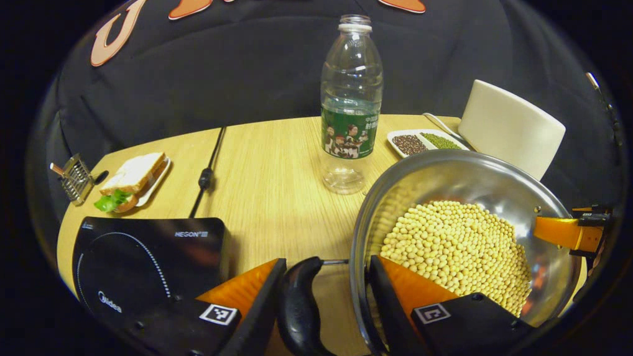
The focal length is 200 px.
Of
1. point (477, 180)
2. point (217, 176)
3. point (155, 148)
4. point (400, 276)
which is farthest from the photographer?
point (155, 148)

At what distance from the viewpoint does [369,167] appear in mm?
224

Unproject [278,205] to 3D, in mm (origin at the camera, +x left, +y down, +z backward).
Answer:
(44, 36, -226)

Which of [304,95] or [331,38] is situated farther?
[304,95]

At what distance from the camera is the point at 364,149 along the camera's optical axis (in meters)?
0.195

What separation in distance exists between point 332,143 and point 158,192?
277mm

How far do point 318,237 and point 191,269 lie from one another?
12.4 centimetres

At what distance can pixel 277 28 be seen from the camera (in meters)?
0.283

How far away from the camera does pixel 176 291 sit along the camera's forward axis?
0.093 meters

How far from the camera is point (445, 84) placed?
0.419m

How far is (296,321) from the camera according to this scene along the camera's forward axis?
0.079m

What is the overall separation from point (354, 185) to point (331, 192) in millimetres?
31

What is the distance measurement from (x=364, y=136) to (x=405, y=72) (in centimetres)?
37.1

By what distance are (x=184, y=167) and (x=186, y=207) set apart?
0.373 ft

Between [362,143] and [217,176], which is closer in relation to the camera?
[362,143]

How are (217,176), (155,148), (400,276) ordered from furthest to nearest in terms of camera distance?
1. (155,148)
2. (217,176)
3. (400,276)

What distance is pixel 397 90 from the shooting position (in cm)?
43.1

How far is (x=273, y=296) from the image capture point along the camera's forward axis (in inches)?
3.71

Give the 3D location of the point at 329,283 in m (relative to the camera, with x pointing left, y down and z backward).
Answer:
(-0.011, 0.105, -0.152)

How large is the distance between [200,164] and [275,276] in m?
0.268

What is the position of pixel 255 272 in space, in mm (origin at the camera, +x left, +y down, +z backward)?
(42, 72, -115)

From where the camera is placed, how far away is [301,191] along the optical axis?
0.244m

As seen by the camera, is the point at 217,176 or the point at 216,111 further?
the point at 216,111
